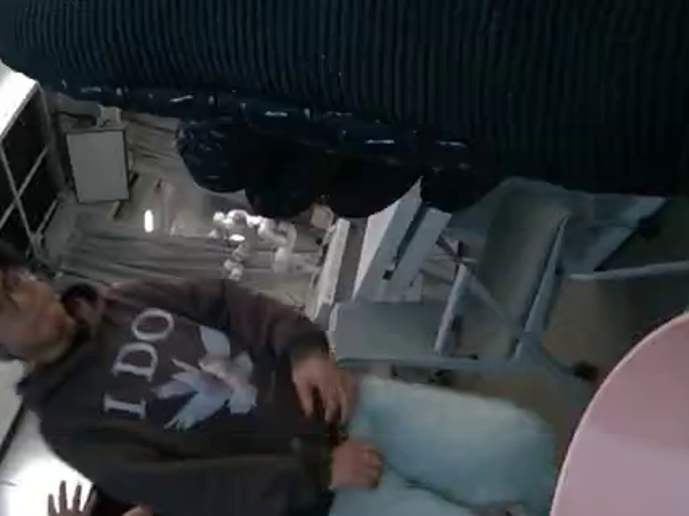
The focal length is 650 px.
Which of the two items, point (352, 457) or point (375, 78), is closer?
point (375, 78)

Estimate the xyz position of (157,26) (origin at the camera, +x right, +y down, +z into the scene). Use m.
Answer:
(-0.026, -0.032, 0.089)

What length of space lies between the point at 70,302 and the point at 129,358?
0.153 meters

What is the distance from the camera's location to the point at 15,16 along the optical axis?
0.092m

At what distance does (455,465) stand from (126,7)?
1.101 m

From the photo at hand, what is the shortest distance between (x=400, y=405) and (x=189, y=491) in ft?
1.261

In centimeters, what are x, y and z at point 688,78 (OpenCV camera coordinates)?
(3.7, -1.9, 7.4)

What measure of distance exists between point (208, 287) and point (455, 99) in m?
1.120

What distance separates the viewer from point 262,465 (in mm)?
983

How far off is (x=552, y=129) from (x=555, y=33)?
0.011 m

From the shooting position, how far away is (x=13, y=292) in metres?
0.967

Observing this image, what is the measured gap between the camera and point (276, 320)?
1134mm

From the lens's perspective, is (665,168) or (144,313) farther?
(144,313)

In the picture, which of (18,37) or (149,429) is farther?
(149,429)

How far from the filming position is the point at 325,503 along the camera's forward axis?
1021mm

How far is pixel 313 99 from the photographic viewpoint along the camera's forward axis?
0.087 meters

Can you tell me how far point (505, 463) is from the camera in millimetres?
1096

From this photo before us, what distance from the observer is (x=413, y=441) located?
1.104 meters

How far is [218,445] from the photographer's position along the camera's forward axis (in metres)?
1.009

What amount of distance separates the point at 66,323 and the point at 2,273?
0.130m

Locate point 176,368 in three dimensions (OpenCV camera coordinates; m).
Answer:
(-0.277, 0.183, 1.045)
